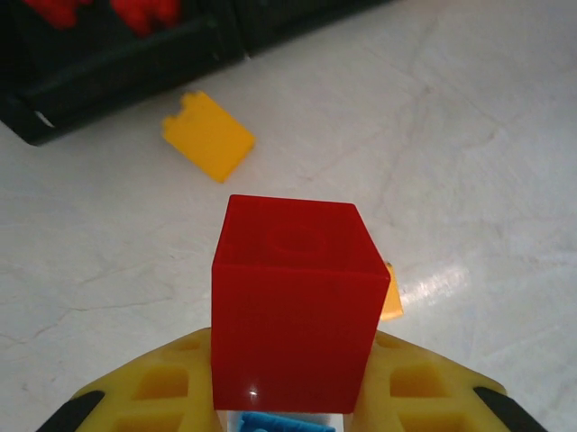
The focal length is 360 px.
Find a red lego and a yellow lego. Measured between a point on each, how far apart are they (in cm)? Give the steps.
Red lego: at (301, 278), depth ≈ 6.1 cm
Yellow lego: at (203, 132), depth ≈ 18.4 cm
Difference in the image plane ≈ 7.1 cm
Depth difference = 18.4 − 6.1 = 12.3 cm
Distance = √(difference in the image plane² + depth difference²) = √(7.1² + 12.3²) = 14.2 cm
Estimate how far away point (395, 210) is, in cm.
23.1
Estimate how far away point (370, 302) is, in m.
0.064
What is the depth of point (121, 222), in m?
0.213
